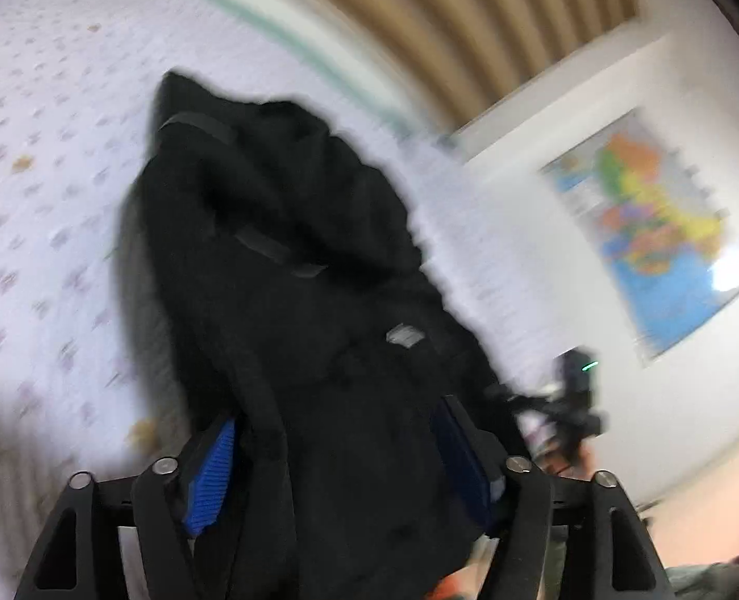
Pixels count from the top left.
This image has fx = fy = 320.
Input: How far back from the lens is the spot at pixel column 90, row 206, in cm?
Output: I'd say 14.5 cm.
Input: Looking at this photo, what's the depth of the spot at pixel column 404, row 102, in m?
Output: Depth: 1.058 m.
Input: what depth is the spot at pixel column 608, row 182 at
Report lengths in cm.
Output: It's about 97.5 cm away.
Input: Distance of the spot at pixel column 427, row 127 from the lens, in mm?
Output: Its depth is about 1184 mm.
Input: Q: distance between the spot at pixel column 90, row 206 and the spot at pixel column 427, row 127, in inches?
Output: Around 51.2 in.
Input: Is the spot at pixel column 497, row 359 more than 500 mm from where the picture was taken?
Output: Yes.
